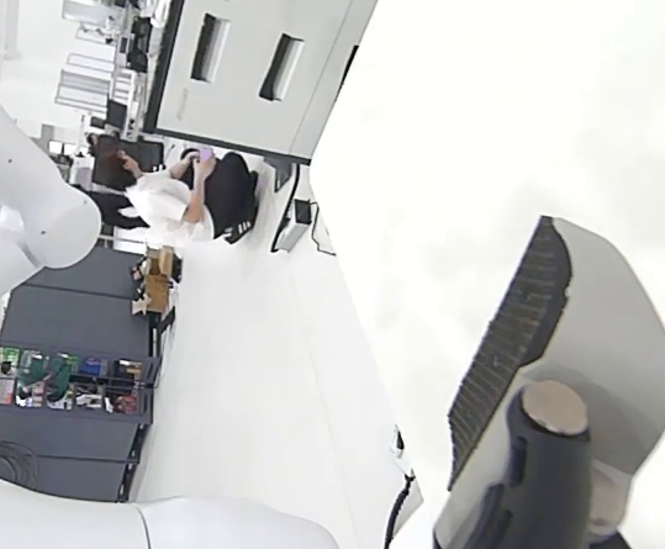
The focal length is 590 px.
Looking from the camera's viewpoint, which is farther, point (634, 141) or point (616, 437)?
point (634, 141)

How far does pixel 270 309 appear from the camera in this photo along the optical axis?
10.479ft

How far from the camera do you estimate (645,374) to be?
85mm

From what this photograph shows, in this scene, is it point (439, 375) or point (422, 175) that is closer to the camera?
point (439, 375)

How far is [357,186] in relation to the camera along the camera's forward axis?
0.70 metres

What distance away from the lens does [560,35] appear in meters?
0.44

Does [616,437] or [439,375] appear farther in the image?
[439,375]

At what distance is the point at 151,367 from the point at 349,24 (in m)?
5.13

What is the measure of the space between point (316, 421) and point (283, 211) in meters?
1.14

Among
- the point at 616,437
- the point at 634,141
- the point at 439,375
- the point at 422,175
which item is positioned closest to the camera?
the point at 616,437

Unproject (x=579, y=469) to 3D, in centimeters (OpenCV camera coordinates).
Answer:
(2.8, 2.3, 7.4)

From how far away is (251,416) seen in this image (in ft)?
10.50

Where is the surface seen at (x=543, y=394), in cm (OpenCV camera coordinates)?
(2.6, 1.6, 8.0)

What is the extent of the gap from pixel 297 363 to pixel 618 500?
271.5cm

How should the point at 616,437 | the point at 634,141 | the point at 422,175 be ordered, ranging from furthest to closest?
the point at 422,175 > the point at 634,141 > the point at 616,437

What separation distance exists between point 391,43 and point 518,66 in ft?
0.75

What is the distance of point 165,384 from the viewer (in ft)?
17.90

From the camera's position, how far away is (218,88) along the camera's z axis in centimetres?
103.9

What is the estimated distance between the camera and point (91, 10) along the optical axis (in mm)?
5835

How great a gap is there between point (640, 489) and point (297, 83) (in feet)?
2.96

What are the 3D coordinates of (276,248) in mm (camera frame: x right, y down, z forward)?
(-340, -119, 3053)

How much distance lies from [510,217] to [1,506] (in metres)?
0.47

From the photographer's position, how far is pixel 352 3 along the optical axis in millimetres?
989
